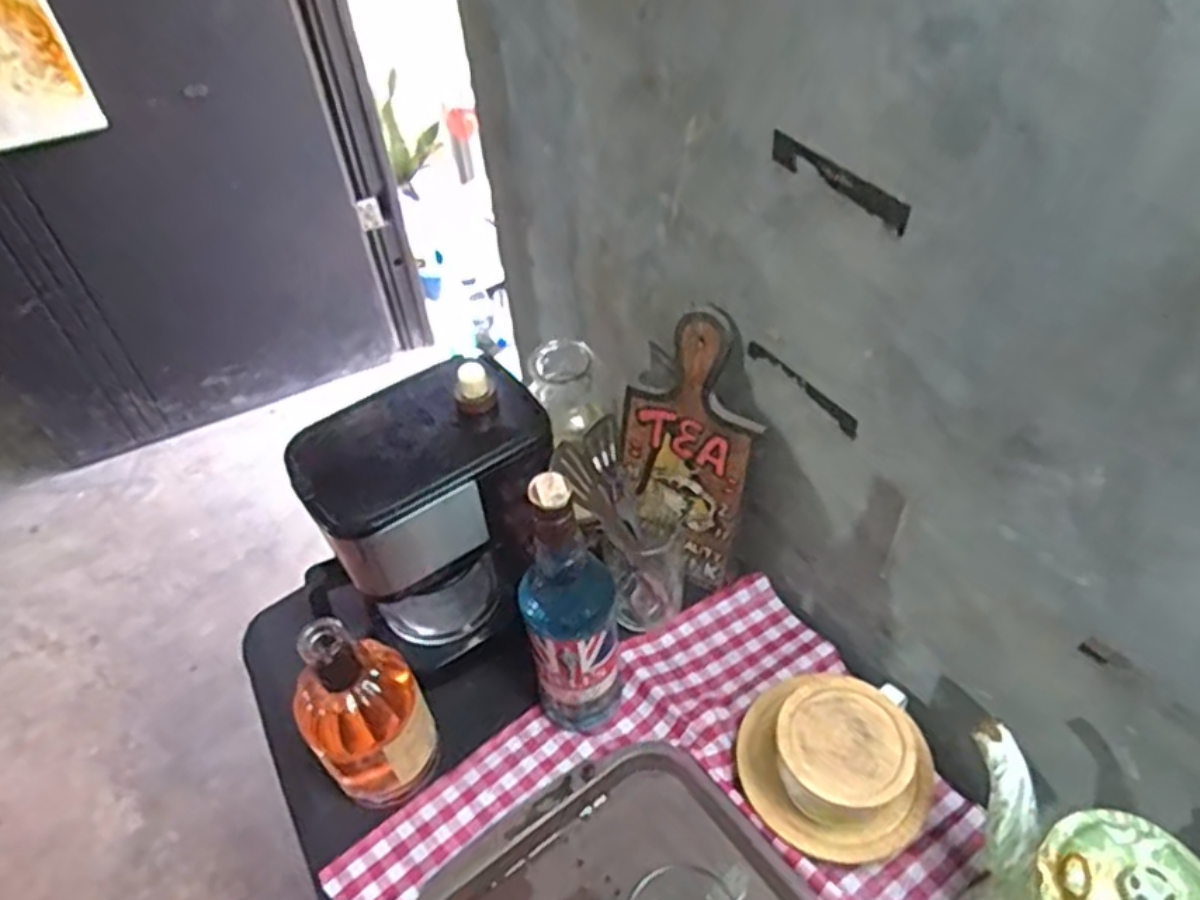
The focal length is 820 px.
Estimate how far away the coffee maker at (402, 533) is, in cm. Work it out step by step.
Edges: (366, 396), (505, 626)
Physical size: about 24.2 cm
Size in the image = sqrt((505 - 366)^2 + (626 - 396)^2) = 269 px
Depth = focal length * physical size / size in the image = 820 * 24.2 / 269 = 73.8 cm
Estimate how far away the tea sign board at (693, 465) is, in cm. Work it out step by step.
Edges: (706, 305), (710, 590)
Physical size: about 27.3 cm
Size in the image = sqrt((710 - 706)^2 + (590 - 305)^2) = 285 px
Depth = focal length * physical size / size in the image = 820 * 27.3 / 285 = 78.5 cm
